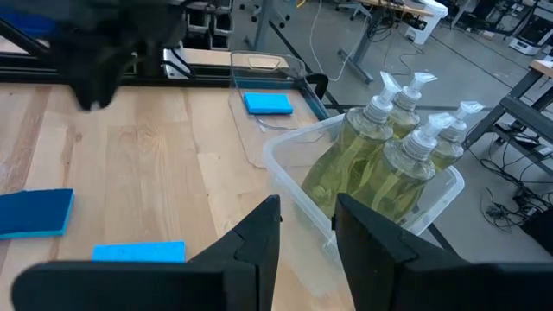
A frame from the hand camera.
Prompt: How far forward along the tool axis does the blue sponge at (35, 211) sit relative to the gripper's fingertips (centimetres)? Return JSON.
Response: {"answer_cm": 20.0}

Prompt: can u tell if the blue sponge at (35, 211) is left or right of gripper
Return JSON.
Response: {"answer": "left"}

